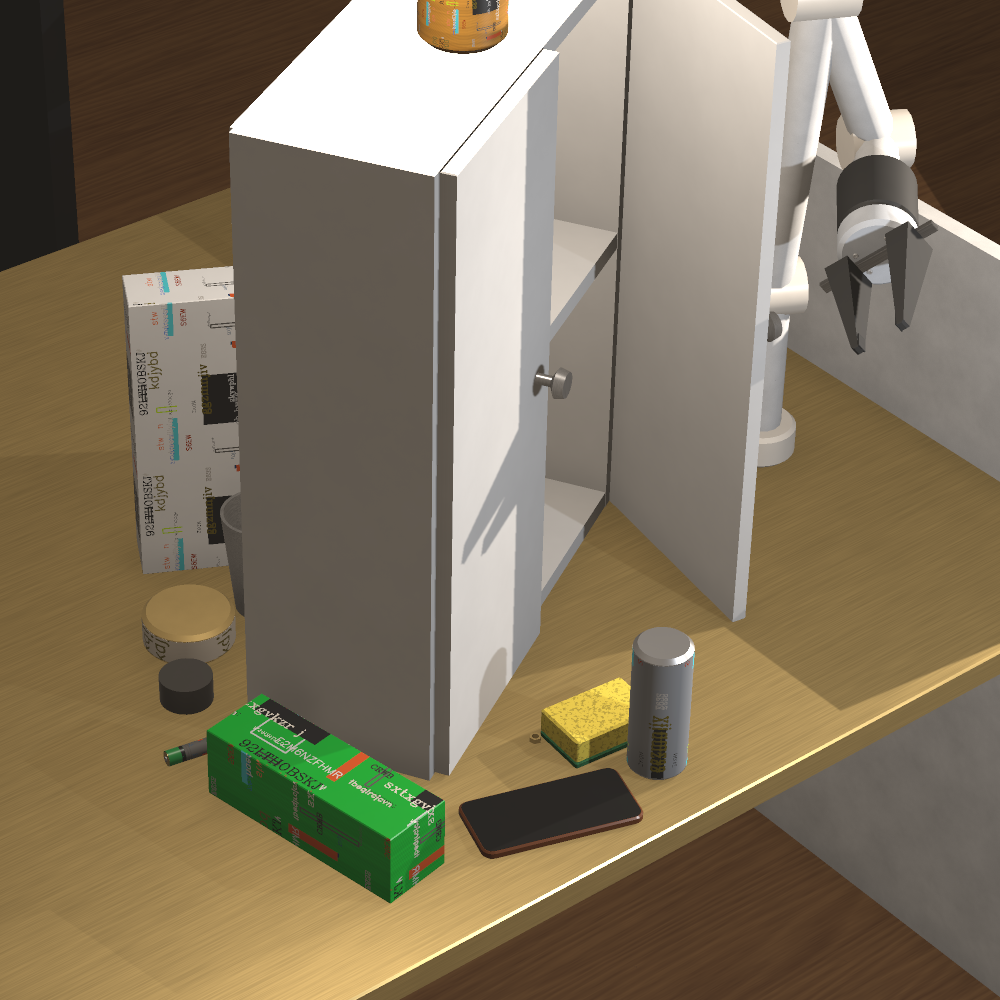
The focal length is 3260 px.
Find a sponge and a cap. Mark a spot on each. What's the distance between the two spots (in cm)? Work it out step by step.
Sponge: pixel (589, 723), depth ≈ 285.6 cm
Cap: pixel (186, 686), depth ≈ 289.4 cm
Offset in the image plane ≈ 35.8 cm
Depth offset = 289.4 - 285.6 = 3.8 cm
Straight-line distance = √(offset in the image plane² + depth offset²) = √(35.8² + 3.8²) = 36.0 cm
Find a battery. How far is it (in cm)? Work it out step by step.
Position in the image: (185, 752)
Opposite edges: (164, 759), (206, 745)
Apparent size = √((206 - 164)² + (759 - 745)²) = 44 px
True size ≈ 3.9 cm
Distance = focal length · true size / apparent size = 3260 · 3.9 / 44 = 289.0 cm
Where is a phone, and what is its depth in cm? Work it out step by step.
Position in the image: (550, 813)
Opposite edges: (469, 832), (631, 793)
Apparent size = √((631 - 469)² + (832 - 793)²) = 167 px
True size ≈ 14.8 cm
Distance = focal length · true size / apparent size = 3260 · 14.8 / 167 = 288.9 cm
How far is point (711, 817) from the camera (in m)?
2.822
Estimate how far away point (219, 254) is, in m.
3.547
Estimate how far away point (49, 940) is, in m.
2.663
